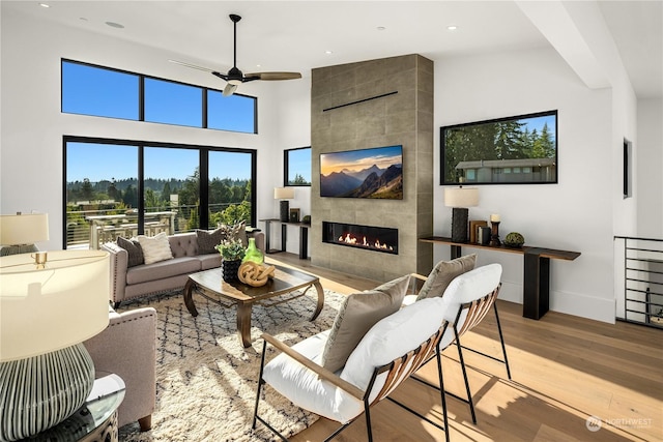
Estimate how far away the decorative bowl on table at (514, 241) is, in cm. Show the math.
Edges: (503, 240), (524, 240)
True size: about 24.5 cm
Size in the image = 524 - 503 = 21 px
Focal length: about 370 px
Depth = focal length * true size / size in the image = 370 * 24.5 / 21 = 431.7 cm
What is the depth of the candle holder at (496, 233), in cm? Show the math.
Edges: (494, 221), (495, 246)
True size: about 29.7 cm
Size in the image = sqrt((495 - 494)^2 + (246 - 221)^2) = 25 px
Depth = focal length * true size / size in the image = 370 * 29.7 / 25 = 439.6 cm
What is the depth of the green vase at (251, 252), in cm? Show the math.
Edges: (253, 237), (253, 262)
True size: about 26.1 cm
Size in the image = 262 - 237 = 25 px
Depth = focal length * true size / size in the image = 370 * 26.1 / 25 = 386.3 cm
